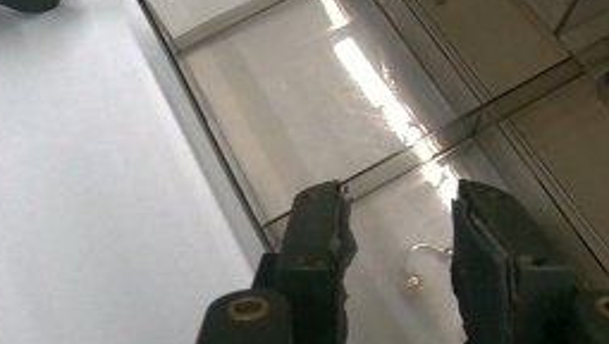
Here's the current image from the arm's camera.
(1) What distance separates the point at (58, 87) from the camera? Give it in inches.
Solution: 6.9 inches
(2) Estimate the distance between the camera and the point at (297, 259). Give it in inches.
Solution: 2.9 inches
(3) Which is nearer in depth, the point at (294, 156) or the point at (512, 323)?
Solution: the point at (512, 323)
(4) Is it the point at (509, 213) or the point at (400, 242) that's closer to the camera?
Solution: the point at (509, 213)
(5) What depth would a depth sensor at the camera report for the point at (333, 144)? Give it in inches.
Solution: 6.1 inches
